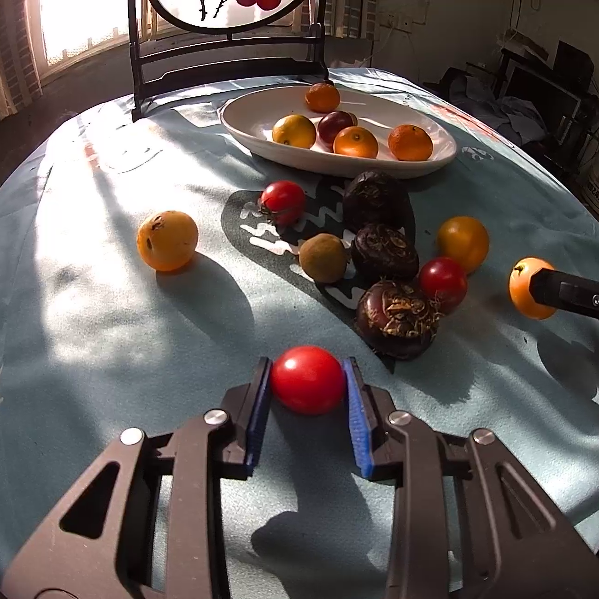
Next, the distance between the red fruit @ (282, 202) and the white plate @ (251, 115). Measure in cm. A rough figure will do.
=> around 19 cm
To pick up the red tomato @ (307, 377), how wide is it across in cm? A rough figure will do.
=> around 3 cm
The red tomato @ (307, 377) to the small yellow fruit @ (167, 236), how far in cm? A rough figure will do.
=> around 11 cm
Report the depth value at the red fruit @ (282, 202). Measure in cm. A rough figure will do.
=> around 18 cm
